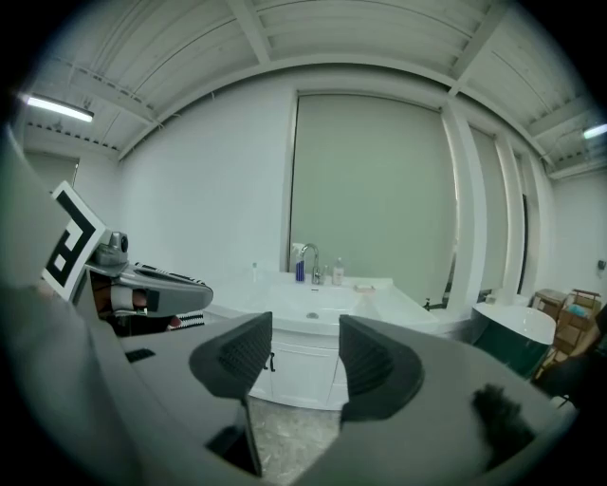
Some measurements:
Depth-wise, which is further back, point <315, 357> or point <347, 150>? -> point <347, 150>
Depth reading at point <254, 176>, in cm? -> 97.7cm
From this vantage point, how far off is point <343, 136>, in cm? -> 102.9cm
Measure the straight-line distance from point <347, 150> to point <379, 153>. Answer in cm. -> 27.8cm
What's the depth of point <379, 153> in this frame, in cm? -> 100.2cm
